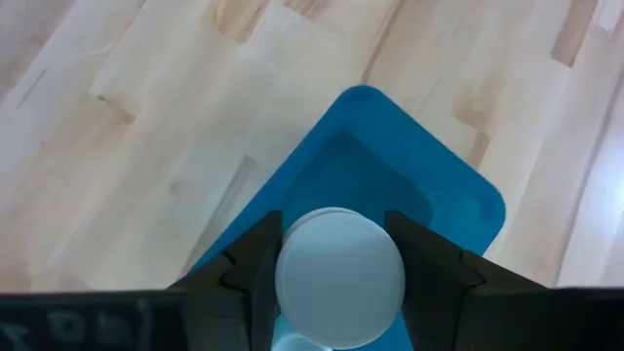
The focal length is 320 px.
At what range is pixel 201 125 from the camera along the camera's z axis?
250 millimetres

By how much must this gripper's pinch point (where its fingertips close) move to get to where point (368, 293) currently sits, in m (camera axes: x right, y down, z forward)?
(0.004, 0.011, -0.030)

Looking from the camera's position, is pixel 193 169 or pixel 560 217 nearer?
pixel 193 169

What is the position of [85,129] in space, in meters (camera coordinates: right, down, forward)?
(-0.172, -0.035, 0.241)

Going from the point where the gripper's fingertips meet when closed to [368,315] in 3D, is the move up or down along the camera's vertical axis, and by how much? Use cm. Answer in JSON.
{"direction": "down", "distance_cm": 1.7}

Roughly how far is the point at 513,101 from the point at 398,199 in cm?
14.0

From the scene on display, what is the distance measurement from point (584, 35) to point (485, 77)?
0.11 metres

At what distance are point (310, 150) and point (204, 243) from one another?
107 millimetres

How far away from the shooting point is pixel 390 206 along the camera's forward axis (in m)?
0.25

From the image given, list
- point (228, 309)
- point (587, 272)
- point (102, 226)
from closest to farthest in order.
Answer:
point (228, 309), point (102, 226), point (587, 272)

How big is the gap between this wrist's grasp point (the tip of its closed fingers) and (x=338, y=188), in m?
0.14

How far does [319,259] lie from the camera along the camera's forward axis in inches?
3.09

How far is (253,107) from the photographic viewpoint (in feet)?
0.84

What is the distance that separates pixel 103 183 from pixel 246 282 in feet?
0.74

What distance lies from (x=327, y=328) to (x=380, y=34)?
0.26 meters

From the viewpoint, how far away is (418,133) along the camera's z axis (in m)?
0.20

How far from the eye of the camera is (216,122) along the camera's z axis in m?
0.25

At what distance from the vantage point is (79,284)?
22.6 centimetres

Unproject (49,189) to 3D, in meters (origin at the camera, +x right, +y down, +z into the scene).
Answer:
(-0.193, 0.011, 0.233)

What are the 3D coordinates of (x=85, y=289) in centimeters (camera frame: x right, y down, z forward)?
(-16.1, 8.3, 22.6)

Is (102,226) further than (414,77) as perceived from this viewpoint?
No

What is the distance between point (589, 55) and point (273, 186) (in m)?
0.31

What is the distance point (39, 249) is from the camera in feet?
0.74

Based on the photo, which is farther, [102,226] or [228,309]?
[102,226]

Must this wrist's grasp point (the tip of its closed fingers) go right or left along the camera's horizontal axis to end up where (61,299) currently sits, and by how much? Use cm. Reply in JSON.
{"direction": "left", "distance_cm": 3.8}

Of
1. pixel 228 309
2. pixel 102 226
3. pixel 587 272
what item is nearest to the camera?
pixel 228 309

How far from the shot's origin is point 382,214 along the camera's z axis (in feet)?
0.82
